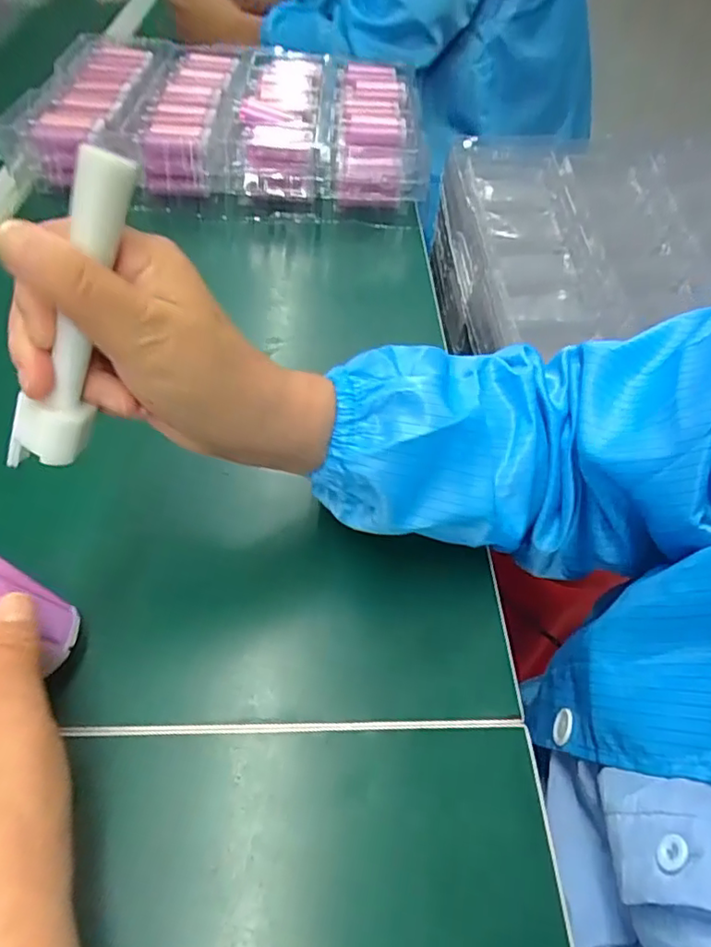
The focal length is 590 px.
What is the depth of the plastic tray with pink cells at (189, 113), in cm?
65.4
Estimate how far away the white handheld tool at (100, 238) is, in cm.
22.7
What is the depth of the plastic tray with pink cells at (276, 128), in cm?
65.4
